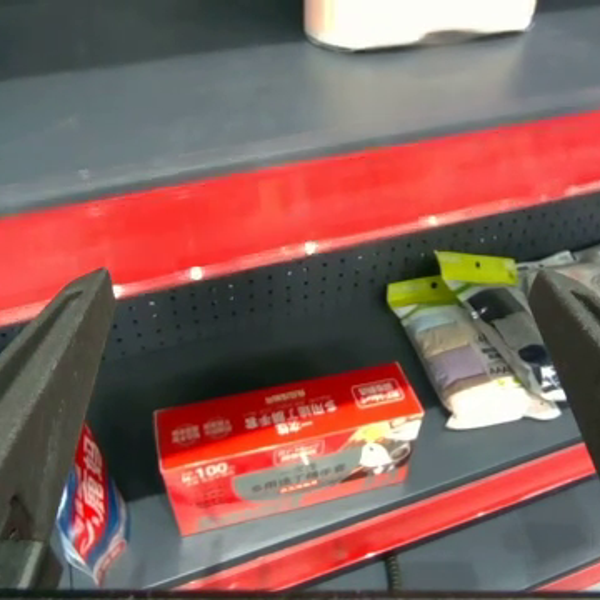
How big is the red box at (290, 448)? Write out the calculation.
Physical size ≈ 23.6 cm
Endpoints: (161, 475), (421, 422)
Apparent size = √((421 − 161)² + (475 − 422)²) = 265 px
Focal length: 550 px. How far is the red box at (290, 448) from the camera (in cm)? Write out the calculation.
Distance = focal length × physical size / apparent size = 550 × 23.6 / 265 = 49.0 cm
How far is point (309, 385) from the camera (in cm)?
52.2
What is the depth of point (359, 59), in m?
0.326
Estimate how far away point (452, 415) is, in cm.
62.0
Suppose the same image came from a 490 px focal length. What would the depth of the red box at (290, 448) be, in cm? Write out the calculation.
Distance = focal length × physical size / apparent size = 490 × 23.6 / 265 = 43.6 cm
